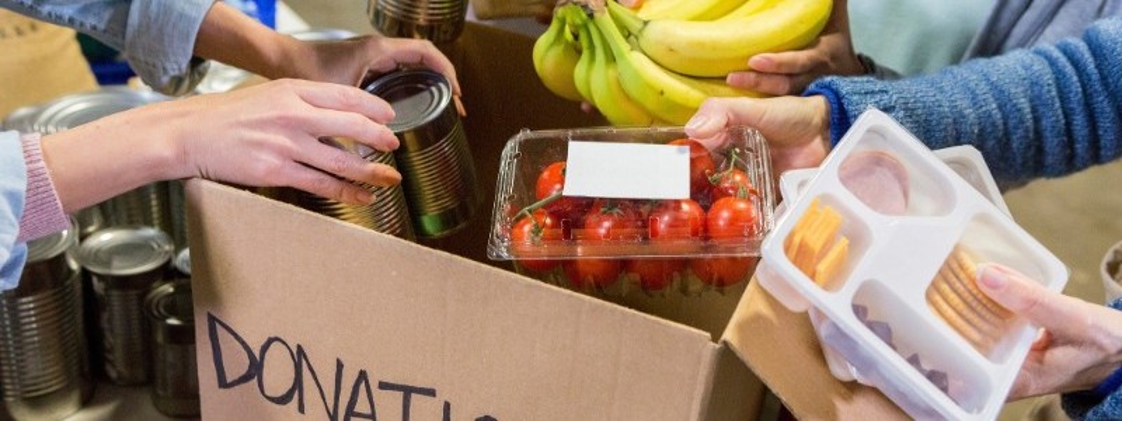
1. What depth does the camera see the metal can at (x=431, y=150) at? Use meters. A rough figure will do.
1.18 m.
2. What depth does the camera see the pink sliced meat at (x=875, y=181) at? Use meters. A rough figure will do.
1.00 m.
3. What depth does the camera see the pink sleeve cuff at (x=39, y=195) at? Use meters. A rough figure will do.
1.02 m.
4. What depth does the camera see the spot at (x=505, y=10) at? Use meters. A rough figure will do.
1.40 m.
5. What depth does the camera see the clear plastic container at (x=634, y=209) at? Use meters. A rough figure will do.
1.08 m.
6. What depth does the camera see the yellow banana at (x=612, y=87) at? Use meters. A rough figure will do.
1.22 m.
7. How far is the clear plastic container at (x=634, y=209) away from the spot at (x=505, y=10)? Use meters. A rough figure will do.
0.38 m.
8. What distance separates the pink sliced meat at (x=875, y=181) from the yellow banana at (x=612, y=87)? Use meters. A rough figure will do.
0.28 m.
